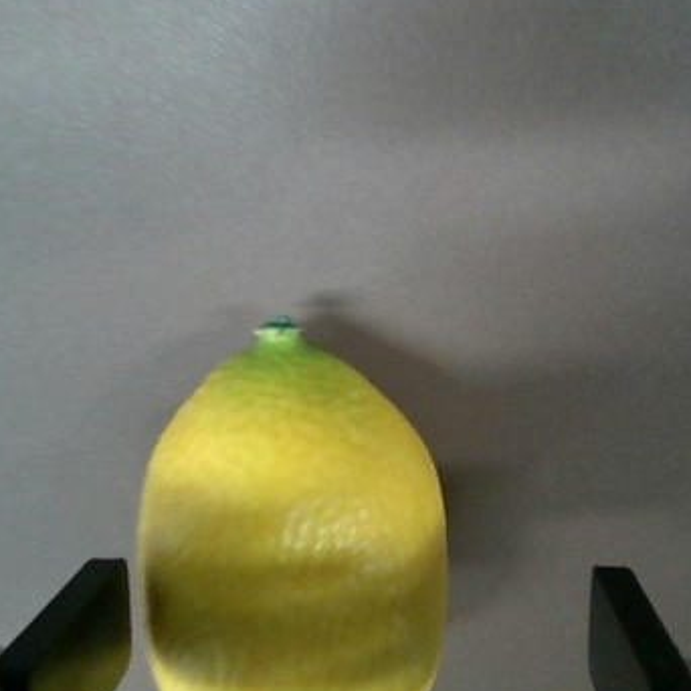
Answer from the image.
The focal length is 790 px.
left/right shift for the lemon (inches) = left 0.4
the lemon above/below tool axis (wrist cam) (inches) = up 0.8
